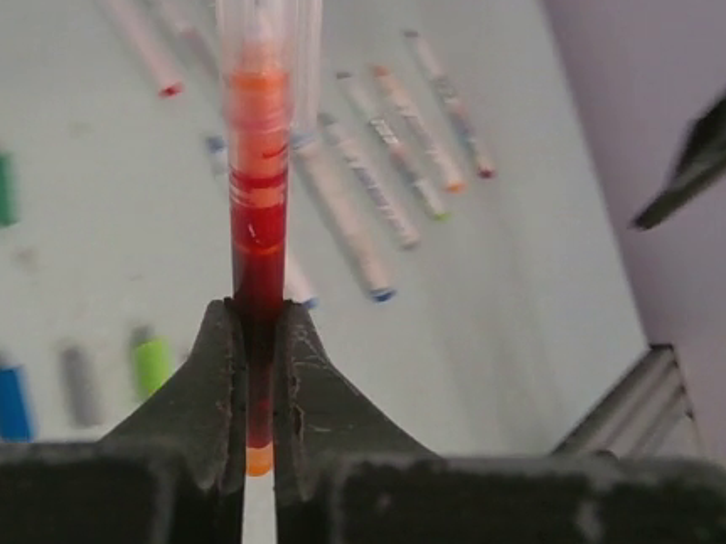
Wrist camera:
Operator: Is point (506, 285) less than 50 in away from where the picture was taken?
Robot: yes
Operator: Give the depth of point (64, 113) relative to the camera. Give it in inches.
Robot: Roughly 12.9 in.
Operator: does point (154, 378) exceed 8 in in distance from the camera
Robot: yes
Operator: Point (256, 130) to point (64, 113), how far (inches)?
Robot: Somewhere around 10.2 in.
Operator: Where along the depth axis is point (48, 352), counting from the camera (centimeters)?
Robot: Around 30.6 cm.
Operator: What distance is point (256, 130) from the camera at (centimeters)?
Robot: Looks like 10.8 cm.
